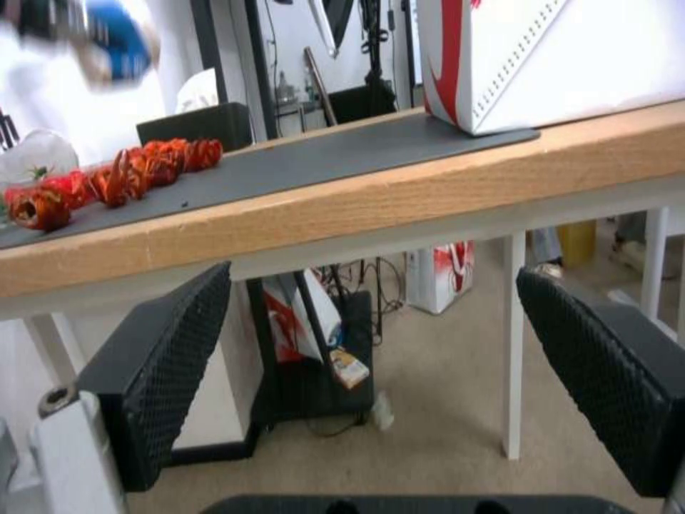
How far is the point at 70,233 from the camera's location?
0.872ft

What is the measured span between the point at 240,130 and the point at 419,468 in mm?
843

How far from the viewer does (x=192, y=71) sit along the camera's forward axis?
100.3 cm

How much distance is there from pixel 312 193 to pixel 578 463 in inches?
41.17

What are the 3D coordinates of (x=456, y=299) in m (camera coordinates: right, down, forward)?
(0.544, 0.153, 1.670)

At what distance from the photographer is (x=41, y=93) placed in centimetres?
87.6

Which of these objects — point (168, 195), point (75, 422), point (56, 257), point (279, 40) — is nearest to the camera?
point (75, 422)

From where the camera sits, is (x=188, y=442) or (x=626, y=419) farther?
(x=188, y=442)

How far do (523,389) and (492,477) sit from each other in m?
0.311

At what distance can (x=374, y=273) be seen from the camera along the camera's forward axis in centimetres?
197.1

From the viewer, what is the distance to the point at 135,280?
245 mm

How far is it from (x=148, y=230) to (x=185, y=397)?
0.168 meters

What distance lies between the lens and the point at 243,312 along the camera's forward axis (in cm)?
125.1

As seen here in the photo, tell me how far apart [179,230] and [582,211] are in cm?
25.8

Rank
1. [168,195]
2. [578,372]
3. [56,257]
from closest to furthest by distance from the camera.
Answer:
[578,372]
[56,257]
[168,195]

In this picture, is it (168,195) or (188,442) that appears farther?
(188,442)

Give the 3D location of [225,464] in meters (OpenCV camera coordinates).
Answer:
(-0.390, 0.516, 1.145)

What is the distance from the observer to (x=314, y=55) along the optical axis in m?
2.684

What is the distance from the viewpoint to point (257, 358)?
4.313ft

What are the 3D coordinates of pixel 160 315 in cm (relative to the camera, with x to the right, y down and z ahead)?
(-4.8, 1.1, 9.1)

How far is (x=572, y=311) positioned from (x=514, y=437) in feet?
3.319

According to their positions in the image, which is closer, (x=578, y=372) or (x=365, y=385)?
(x=578, y=372)

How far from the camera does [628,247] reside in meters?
1.613
